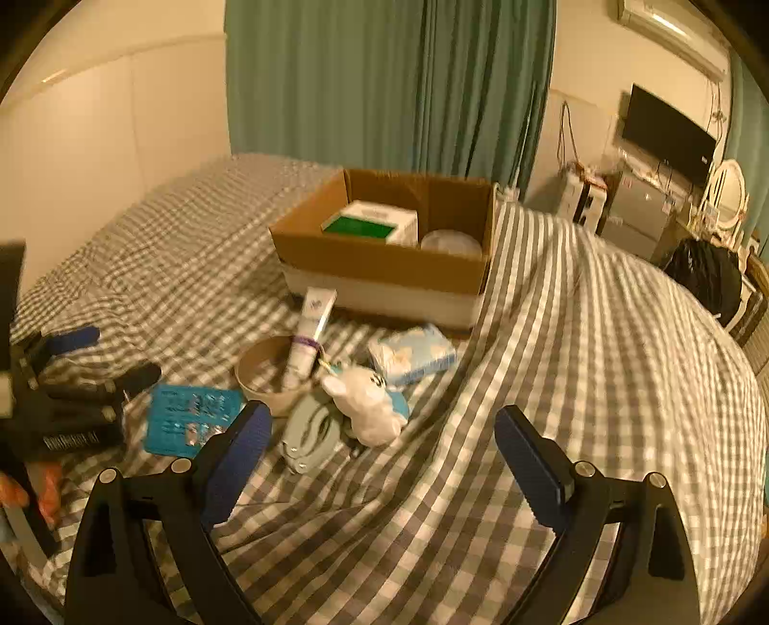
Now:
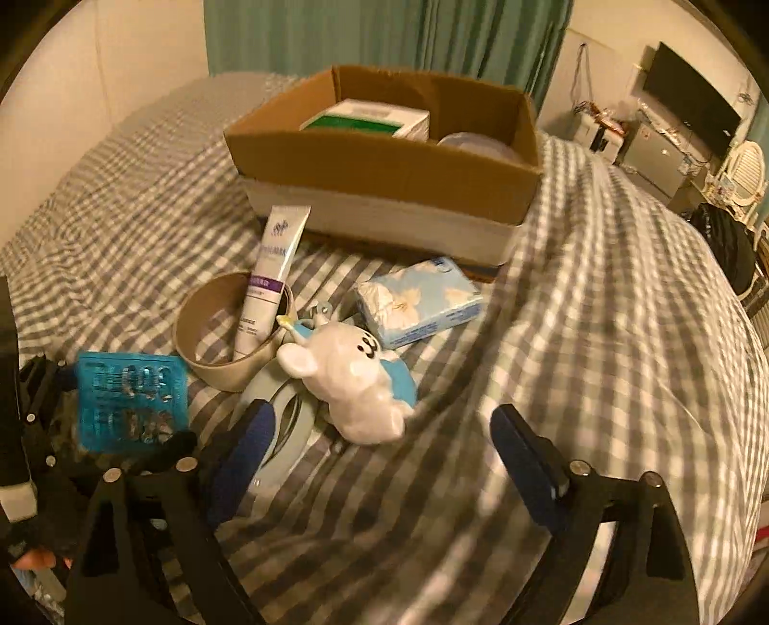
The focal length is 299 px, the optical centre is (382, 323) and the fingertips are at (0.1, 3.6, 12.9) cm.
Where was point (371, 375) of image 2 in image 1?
[379, 396]
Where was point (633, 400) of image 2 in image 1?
[567, 408]
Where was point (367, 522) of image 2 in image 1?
[375, 494]
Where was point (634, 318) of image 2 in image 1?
[578, 349]
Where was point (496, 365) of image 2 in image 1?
[464, 392]
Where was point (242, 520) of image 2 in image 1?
[283, 504]
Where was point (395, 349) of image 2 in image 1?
[395, 386]
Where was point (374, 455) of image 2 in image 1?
[382, 453]
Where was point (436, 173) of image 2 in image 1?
[419, 266]
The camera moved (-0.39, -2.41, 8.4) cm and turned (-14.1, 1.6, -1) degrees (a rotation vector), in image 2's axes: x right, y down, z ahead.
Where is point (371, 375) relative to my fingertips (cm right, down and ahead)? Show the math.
In image 1: (379, 396)
Lens distortion: small
Without the rotation = (379, 396) rotated by (14.1, -1.6, 1) degrees = (370, 321)
Shift in y = 321 - 375 = -54 px
Pixels from centre = 321 - 323 = -2 px
Depth = (focal length × move down - pixels from centre × move ahead) / shift = (299 × (-2.41) - (-2) × 8.4) / (-54) = (-720.59 - (-16.8)) / (-54) = -703.79 / (-54) = 13.0 cm
Right of the camera = (x - centre x) × depth / focal length = (371 - 382) × 13.0 / 299 = -0.5 cm
Down from the camera = (y - centre y) × depth / focal length = (375 - 323) × 13.0 / 299 = 2.3 cm
From the fingertips = (right, down, depth) - fingertips = (-0.5, 2.3, 13.0) - (0.1, 3.6, 12.9) = (-0.6, -1.3, 0.1) cm
Between the fingers? maybe
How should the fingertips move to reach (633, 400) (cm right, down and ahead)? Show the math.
In image 1: (567, 408)
Lens distortion: too large to triangulate
Estimated depth ≈ 11.4 cm
Right of the camera ≈ 13.5 cm
Down from the camera ≈ 4.1 cm
From the fingertips = (right, down, depth) - fingertips = (13.5, 4.1, 11.4) - (0.1, 3.6, 12.9) = (13.4, 0.5, -1.5) cm
Between the fingers? no
